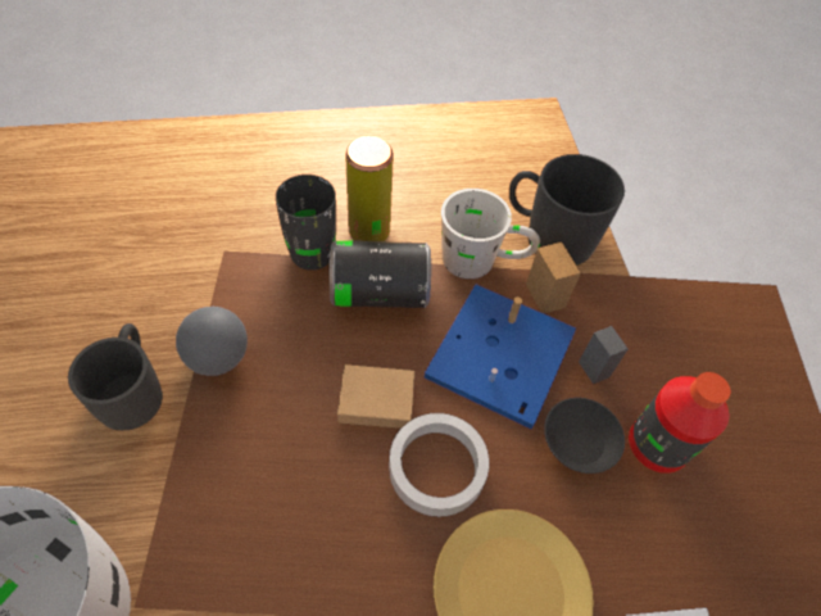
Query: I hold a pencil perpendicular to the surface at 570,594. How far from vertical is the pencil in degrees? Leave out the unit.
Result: 21
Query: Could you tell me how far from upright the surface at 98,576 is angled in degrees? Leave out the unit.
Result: 0
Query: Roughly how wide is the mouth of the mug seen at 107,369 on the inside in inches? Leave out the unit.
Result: 2.5
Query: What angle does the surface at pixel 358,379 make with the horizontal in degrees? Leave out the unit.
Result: 0
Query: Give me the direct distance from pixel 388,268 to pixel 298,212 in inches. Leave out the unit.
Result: 5.9
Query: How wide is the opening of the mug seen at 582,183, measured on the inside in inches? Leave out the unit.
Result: 3.6
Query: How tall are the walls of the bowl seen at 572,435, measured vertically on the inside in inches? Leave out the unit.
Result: 0.7
